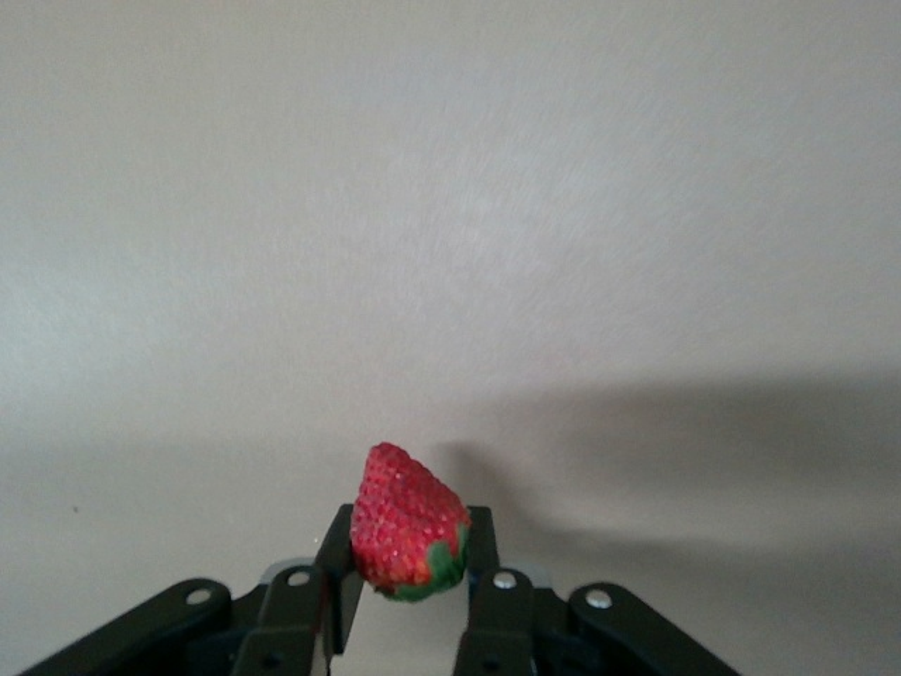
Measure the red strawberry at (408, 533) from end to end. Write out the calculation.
Actual span ≈ 3.4 cm
Edges: (400, 599), (418, 462)
Span in the image = sqrt((418 - 400)^2 + (599 - 462)^2) = 138 px
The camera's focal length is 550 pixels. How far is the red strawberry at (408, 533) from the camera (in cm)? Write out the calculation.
Depth = focal length * actual span / span in the image = 550 * 3.4 / 138 = 13.6 cm
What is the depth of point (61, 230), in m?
0.216
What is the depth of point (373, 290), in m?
0.177
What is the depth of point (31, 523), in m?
0.231
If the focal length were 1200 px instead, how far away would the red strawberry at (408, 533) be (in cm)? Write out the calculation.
Depth = focal length * actual span / span in the image = 1200 * 3.4 / 138 = 29.6 cm
